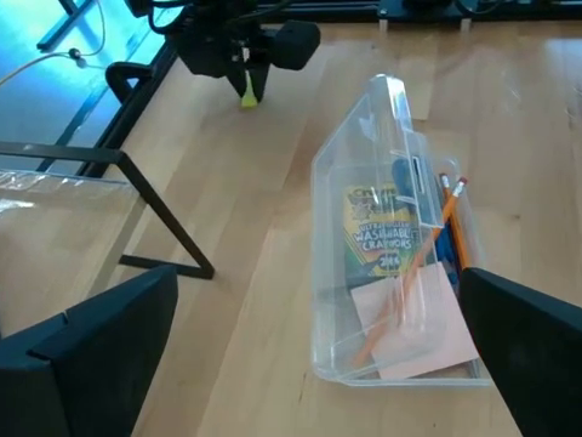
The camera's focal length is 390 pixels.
the spot at pixel column 569, row 147 camera depth: 40.6 centimetres
the spot at pixel column 517, row 291 distance to camera: 9.0 centimetres
the spot at pixel column 6, row 193 depth from viewpoint: 29.1 centimetres
the spot at pixel column 438, row 311 vs the spot at pixel column 325, row 119 farther: the spot at pixel column 325, row 119
camera depth of the spot at pixel column 133, row 185: 26.1 centimetres
Distance (the spot at pixel column 502, row 291, the spot at pixel column 517, row 291): 0.3 centimetres
